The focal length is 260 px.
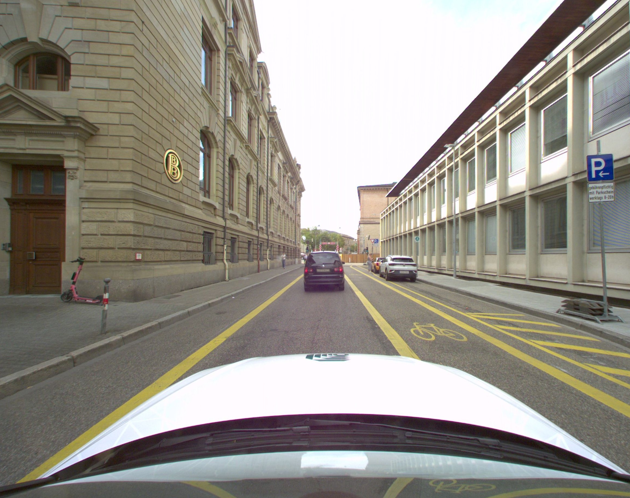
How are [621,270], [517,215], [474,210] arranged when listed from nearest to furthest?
1. [621,270]
2. [517,215]
3. [474,210]

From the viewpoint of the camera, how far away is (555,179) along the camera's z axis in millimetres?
9538

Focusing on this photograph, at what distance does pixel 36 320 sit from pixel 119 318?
1.48 metres

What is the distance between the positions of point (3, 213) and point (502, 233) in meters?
19.0

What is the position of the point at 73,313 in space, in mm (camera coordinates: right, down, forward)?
(-5558, 1476, 6243)

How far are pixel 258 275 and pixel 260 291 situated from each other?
23.9 ft

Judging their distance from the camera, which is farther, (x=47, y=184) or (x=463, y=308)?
(x=47, y=184)

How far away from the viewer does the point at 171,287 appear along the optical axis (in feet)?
32.1

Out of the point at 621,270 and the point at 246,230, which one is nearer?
the point at 621,270

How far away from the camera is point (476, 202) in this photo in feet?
48.6

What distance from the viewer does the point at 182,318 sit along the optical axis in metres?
6.88

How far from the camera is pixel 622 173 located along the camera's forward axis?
7.56 meters

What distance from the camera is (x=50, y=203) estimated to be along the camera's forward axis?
8381 millimetres

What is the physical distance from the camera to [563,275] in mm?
9468

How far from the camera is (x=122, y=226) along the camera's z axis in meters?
7.96

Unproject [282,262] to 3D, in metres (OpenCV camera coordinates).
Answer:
(-4.06, 1.66, 33.18)

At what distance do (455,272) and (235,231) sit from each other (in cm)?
1433

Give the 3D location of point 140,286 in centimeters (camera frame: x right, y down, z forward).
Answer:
(-529, 112, 818)

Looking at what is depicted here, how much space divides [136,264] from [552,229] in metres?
15.5

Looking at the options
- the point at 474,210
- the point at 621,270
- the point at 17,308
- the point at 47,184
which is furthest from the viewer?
the point at 474,210

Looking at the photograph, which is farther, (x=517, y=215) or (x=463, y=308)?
(x=517, y=215)

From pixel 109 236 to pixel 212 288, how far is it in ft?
14.5

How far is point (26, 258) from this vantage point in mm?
8402
